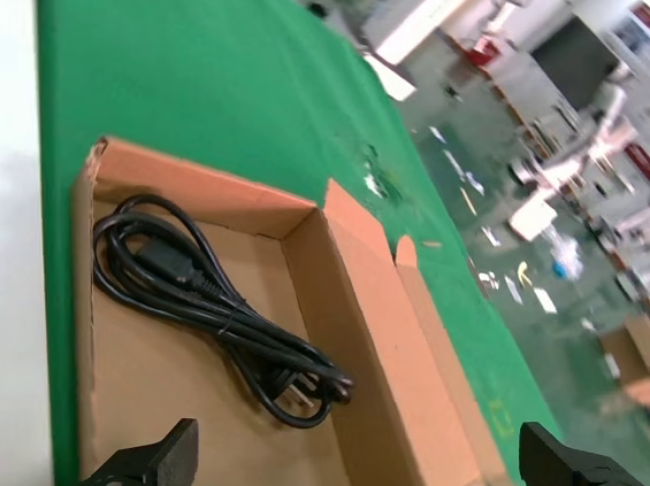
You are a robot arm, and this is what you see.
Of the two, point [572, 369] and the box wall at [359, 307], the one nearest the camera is the box wall at [359, 307].
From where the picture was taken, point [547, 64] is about 6.9 m away.
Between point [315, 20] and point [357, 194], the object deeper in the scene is point [315, 20].
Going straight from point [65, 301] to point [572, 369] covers 3.4 m.
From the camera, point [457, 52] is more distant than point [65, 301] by 7.0 m.
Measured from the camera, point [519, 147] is 6.6 m away.
